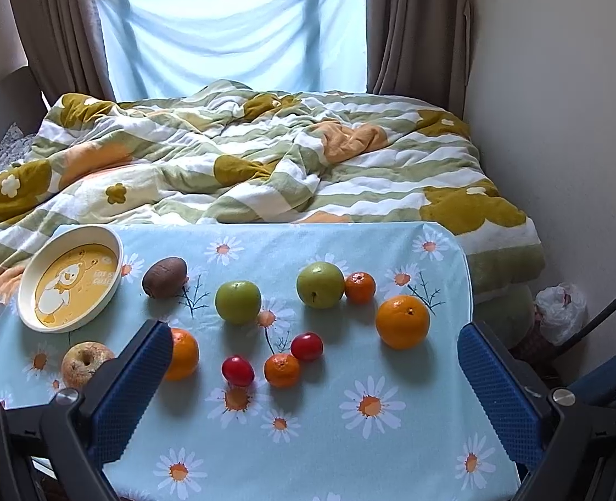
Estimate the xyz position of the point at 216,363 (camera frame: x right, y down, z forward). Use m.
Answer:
(-0.099, 0.124, 0.343)

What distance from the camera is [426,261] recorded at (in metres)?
0.430

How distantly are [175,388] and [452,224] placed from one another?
547mm

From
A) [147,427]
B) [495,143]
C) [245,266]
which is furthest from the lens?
[495,143]

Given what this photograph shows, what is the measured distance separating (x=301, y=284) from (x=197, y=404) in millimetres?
173

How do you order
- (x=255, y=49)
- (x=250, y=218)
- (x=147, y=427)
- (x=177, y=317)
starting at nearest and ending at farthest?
1. (x=147, y=427)
2. (x=177, y=317)
3. (x=250, y=218)
4. (x=255, y=49)

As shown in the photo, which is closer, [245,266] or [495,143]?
[245,266]

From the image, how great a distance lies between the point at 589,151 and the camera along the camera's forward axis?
548 mm

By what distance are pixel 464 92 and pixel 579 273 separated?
928 mm

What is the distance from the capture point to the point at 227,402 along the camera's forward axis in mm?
313

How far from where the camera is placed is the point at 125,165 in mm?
916

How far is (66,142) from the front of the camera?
3.087ft

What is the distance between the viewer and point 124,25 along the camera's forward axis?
1.194 metres

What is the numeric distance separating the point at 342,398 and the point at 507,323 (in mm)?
516

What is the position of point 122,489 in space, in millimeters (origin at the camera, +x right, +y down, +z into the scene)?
(-184, 240, 235)

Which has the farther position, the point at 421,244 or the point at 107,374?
the point at 421,244

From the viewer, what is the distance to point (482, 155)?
1.125 m

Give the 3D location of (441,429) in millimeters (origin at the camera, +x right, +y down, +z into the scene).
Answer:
(128, 177, 279)

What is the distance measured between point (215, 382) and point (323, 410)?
0.379 feet

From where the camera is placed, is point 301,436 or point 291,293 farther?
point 291,293

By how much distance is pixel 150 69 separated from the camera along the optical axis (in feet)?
4.524

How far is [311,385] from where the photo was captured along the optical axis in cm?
32.4

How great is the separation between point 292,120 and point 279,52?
1.819 feet
